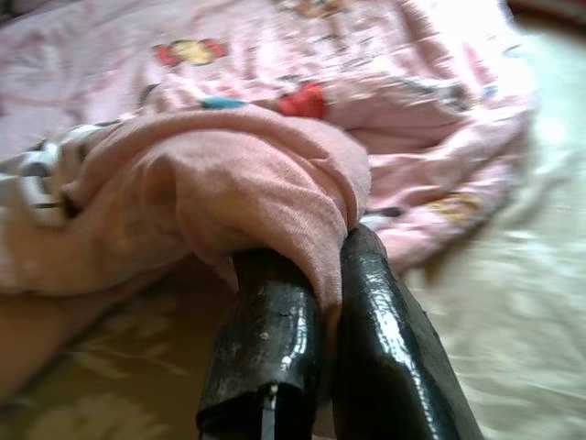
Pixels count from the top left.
Distance of the spot at pixel column 158, row 421 from the lens? Give it in centimetres. Roughly is fine.
Answer: Roughly 28 cm
How far is the spot at pixel column 380, row 108 located from the bed near column 513, row 302? Give it in centimetres. Roughly is fine.
Answer: Roughly 26 cm
If I'm looking through this camera, how far away is the bed near column 513, row 302? Give it in centimetres. Roughly is fine.
Answer: Roughly 38 cm
